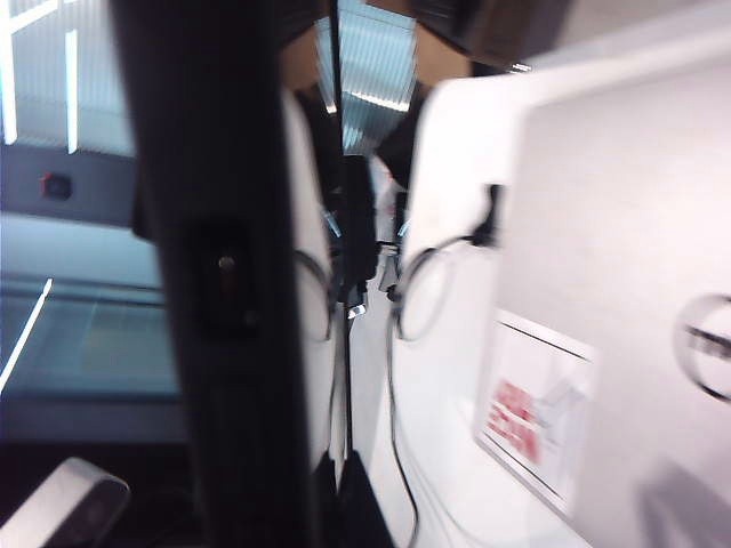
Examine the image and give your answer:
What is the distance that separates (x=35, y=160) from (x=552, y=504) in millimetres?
2358

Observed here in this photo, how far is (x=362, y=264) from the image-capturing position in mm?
1606

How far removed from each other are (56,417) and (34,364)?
34.7 centimetres

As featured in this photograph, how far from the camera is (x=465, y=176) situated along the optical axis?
1.458ft

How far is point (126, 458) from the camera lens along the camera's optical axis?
320.9cm

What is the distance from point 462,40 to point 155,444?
295.3cm

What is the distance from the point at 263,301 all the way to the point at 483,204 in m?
0.36

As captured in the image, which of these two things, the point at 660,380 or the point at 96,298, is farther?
the point at 96,298

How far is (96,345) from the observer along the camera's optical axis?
10.874 feet

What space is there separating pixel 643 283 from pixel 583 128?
0.10m

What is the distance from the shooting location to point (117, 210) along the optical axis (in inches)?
87.71

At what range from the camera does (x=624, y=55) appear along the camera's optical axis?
0.29 meters

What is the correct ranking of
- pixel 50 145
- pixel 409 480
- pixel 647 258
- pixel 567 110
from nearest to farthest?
pixel 647 258 < pixel 567 110 < pixel 409 480 < pixel 50 145

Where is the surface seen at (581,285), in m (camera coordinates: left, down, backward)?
(-0.112, 0.007, -0.278)

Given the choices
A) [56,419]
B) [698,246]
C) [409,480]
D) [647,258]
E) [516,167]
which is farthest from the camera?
[56,419]

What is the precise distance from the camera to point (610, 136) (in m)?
0.27

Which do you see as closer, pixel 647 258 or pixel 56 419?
pixel 647 258

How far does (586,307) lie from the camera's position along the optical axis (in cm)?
27.4

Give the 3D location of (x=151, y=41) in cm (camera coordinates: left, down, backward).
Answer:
(2.5, -2.6, -5.8)

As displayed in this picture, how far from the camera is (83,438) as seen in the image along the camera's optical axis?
3165 millimetres

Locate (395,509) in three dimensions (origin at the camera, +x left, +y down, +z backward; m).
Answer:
(-0.022, 0.226, -0.496)

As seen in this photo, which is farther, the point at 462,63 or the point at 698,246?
the point at 462,63

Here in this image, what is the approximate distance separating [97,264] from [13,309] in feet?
2.02
